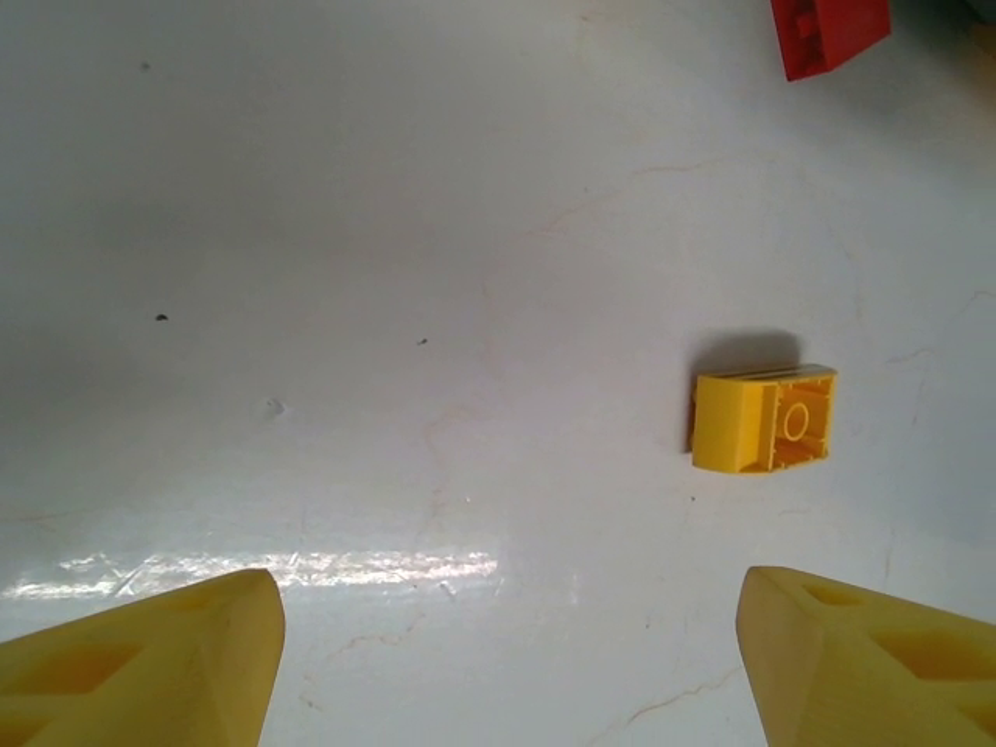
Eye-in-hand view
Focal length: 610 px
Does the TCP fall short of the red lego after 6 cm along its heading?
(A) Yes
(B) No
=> A
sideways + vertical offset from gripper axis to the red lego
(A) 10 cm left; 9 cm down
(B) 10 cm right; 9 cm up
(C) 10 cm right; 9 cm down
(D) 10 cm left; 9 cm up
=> B
